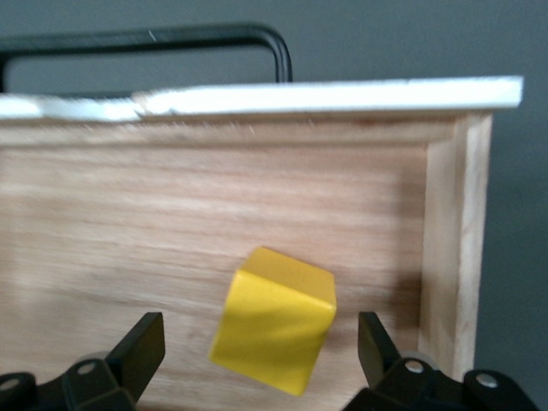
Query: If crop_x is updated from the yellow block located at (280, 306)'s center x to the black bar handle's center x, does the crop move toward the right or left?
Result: left
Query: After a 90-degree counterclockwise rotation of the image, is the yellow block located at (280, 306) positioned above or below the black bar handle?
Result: above
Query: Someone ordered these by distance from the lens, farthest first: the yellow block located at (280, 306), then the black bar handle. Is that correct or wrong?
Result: wrong
